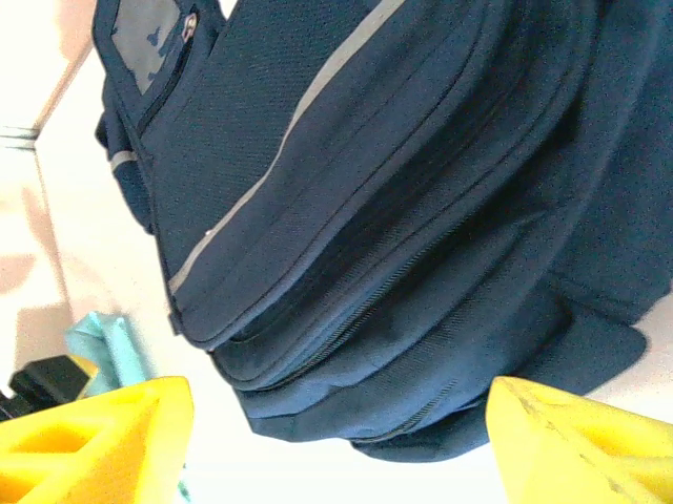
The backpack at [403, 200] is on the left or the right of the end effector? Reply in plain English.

Pretty sure it's right.

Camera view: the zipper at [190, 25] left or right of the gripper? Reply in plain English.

From what I can see, left.

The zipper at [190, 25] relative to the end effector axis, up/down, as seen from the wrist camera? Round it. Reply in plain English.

9 centimetres up in the wrist view.

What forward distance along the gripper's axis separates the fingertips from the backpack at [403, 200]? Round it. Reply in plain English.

Close to 7 centimetres.

